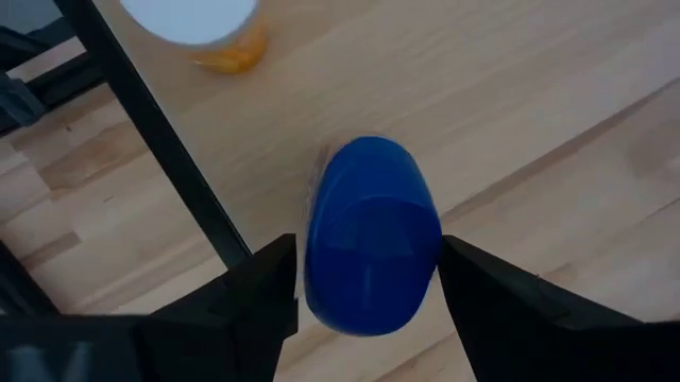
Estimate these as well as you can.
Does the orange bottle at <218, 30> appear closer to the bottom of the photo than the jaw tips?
no
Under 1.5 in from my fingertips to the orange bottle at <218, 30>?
no
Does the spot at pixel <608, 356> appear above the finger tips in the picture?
no
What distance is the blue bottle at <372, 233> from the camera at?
4 in
